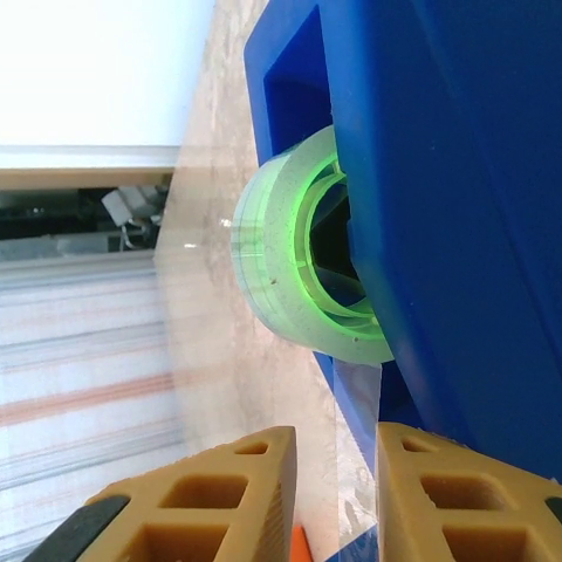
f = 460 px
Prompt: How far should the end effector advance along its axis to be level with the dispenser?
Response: 0.005 m along the approach axis.

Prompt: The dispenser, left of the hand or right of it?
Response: It's right for the dispenser.

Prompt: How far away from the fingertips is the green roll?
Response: 0.042 m in a straight line.

